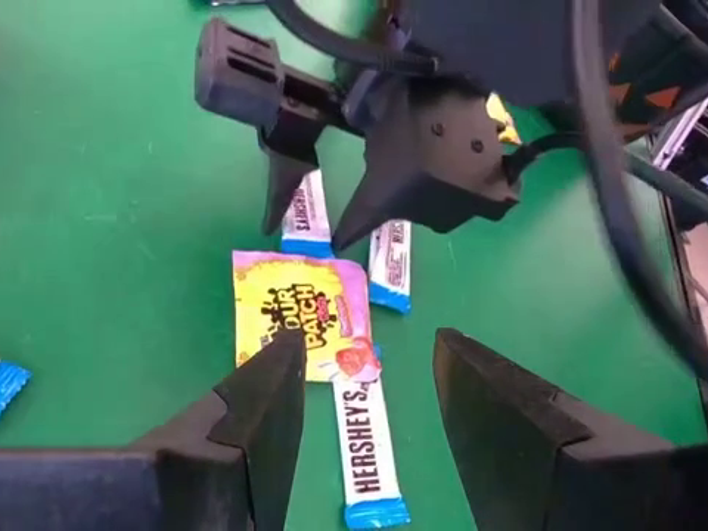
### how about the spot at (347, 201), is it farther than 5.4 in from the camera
Yep.

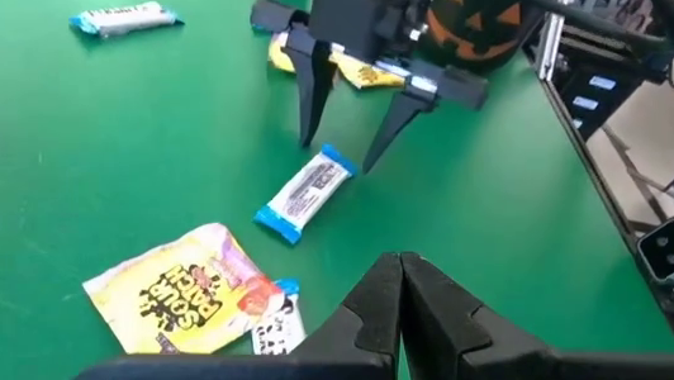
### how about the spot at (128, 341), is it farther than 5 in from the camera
Yep.

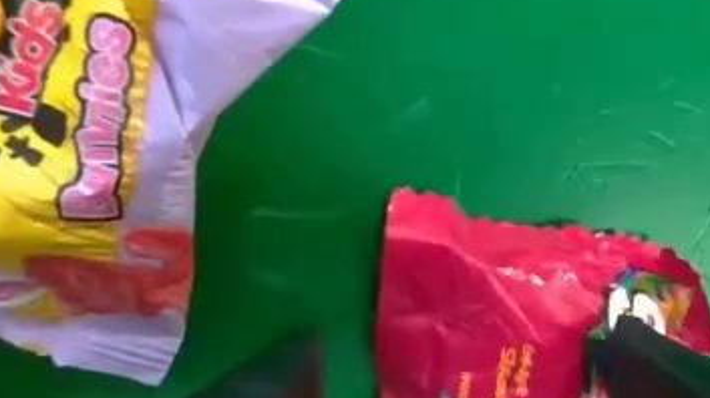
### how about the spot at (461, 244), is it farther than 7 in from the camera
Nope.

